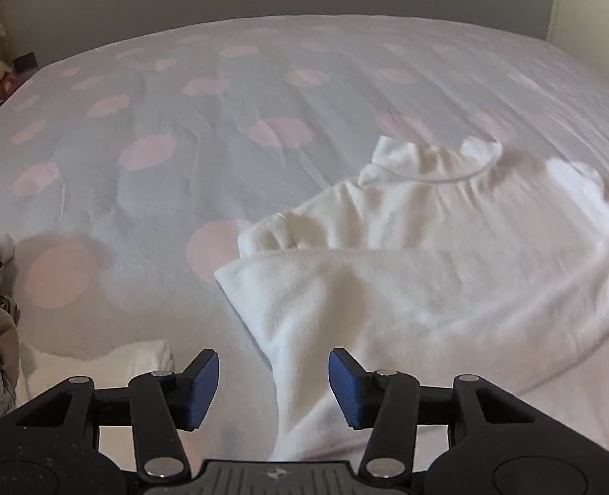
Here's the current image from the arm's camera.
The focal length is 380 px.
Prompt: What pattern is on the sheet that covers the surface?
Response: The sheet is grey with pink polka dots.

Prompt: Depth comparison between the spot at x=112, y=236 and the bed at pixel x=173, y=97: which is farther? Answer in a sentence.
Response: Of the spot at x=112, y=236 and the bed at pixel x=173, y=97, the more distant from the viewpoint is the bed at pixel x=173, y=97.

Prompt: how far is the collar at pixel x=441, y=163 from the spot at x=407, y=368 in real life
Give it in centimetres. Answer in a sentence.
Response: The 3D distance between the spot at x=407, y=368 and the collar at pixel x=441, y=163 comes to 21.4 centimetres.

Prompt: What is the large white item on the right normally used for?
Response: It is a garment, worn on the upper body.

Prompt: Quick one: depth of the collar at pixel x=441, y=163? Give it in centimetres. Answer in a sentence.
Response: The collar at pixel x=441, y=163 is at a depth of 34.8 centimetres.

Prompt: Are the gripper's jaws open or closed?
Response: The jaws are open, with a gap between them.

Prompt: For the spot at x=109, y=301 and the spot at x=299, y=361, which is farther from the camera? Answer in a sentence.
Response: In terms of distance to the camera, between the spot at x=109, y=301 and the spot at x=299, y=361 the larger belongs to the spot at x=109, y=301.

